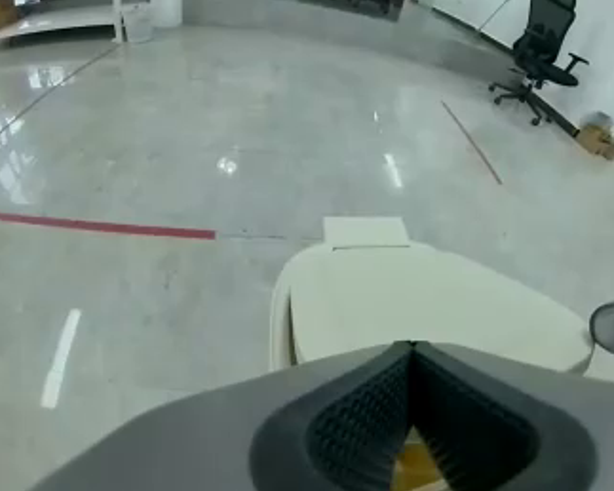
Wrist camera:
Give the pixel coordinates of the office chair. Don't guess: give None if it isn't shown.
(548, 46)

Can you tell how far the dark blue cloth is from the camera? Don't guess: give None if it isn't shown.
None

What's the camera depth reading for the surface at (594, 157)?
Depth: 1.51 m.

